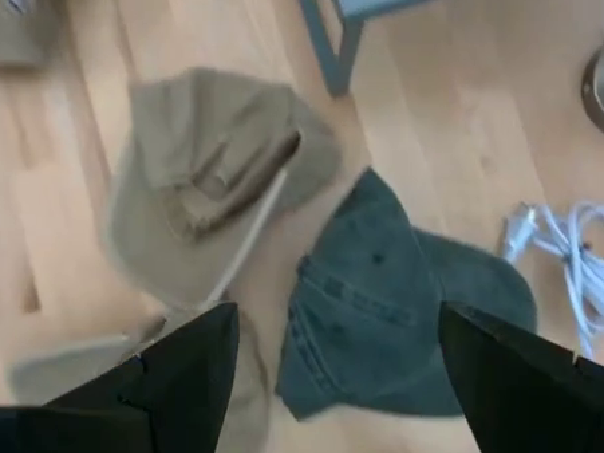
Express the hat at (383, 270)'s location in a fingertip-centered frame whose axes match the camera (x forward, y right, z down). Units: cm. (20.6, 5.4, 0.0)
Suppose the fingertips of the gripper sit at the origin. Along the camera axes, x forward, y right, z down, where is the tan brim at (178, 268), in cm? (28.2, -11.6, 0.3)
